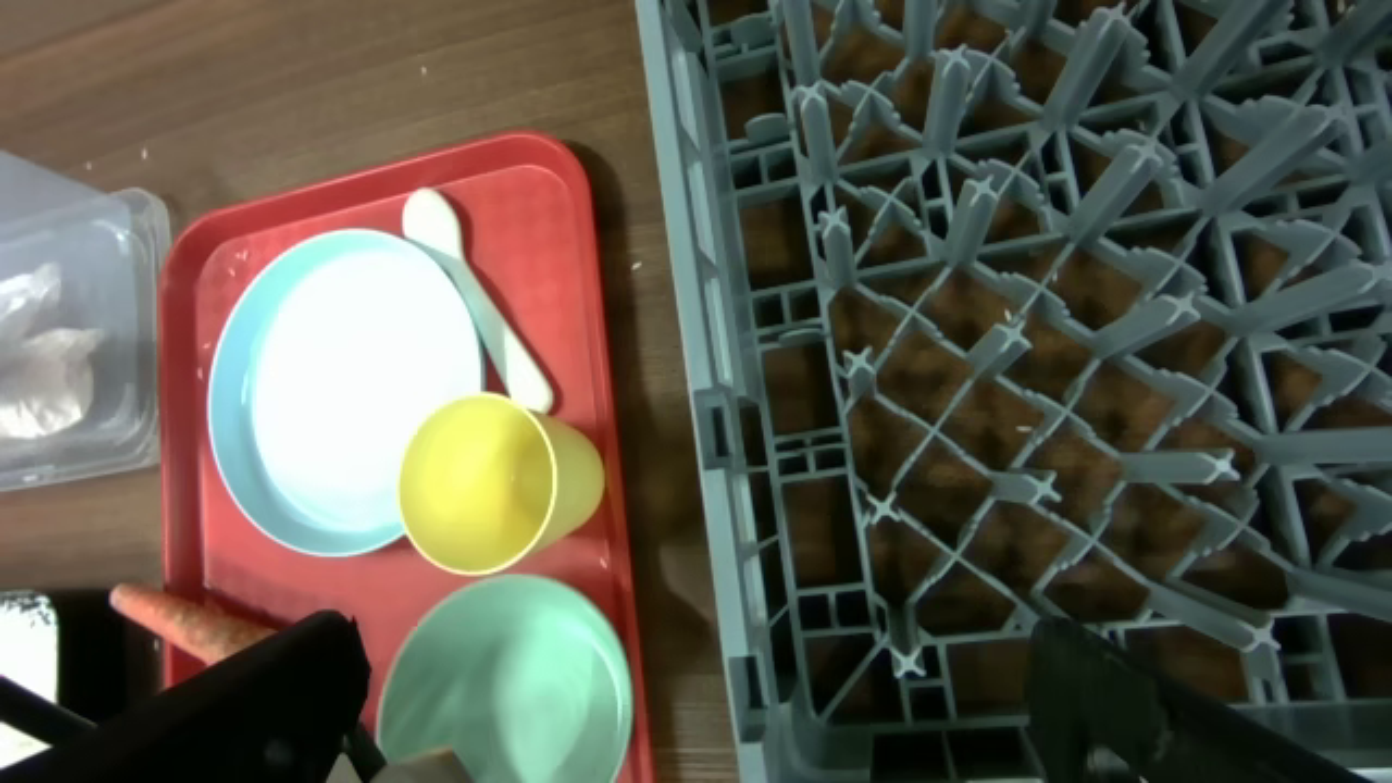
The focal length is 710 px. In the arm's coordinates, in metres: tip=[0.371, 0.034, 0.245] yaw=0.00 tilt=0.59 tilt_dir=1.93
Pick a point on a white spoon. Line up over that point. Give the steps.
White spoon: at (427, 216)
Spot straight below the gripper: (812, 523)
Error right in the image ≈ -0.213 m
Error up in the image ≈ 0.168 m
Image right, in the arm's axes = (cos(yaw), sin(yaw)) = (cos(0.00), sin(0.00)) = (1.000, 0.000)
Image up, in the arm's axes = (-sin(yaw), cos(yaw)) = (0.000, 1.000)
Move = error right * image right + error up * image up = -0.213 * (1.000, 0.000) + 0.168 * (0.000, 1.000) = (-0.213, 0.168) m
Target = tip + move = (0.371, 0.034) + (-0.213, 0.168) = (0.158, 0.202) m
Distance to move = sqrt((-0.213)^2 + 0.168^2) = 0.271 m
Lined up to begin with (within 0.02 m)? 0.271 >= 0.02, so no
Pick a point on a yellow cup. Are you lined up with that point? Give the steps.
Yellow cup: at (501, 490)
Spot straight below the gripper: (812, 523)
Error right in the image ≈ -0.155 m
Error up in the image ≈ 0.014 m
Image right, in the arm's axes = (cos(yaw), sin(yaw)) = (cos(0.00), sin(0.00)) = (1.000, 0.000)
Image up, in the arm's axes = (-sin(yaw), cos(yaw)) = (0.000, 1.000)
Move = error right * image right + error up * image up = -0.155 * (1.000, 0.000) + 0.014 * (0.000, 1.000) = (-0.155, 0.014) m
Target = tip + move = (0.371, 0.034) + (-0.155, 0.014) = (0.216, 0.048) m
Distance to move = sqrt((-0.155)^2 + 0.014^2) = 0.156 m
Lined up (within 0.02 m)? 0.156 >= 0.02, so no
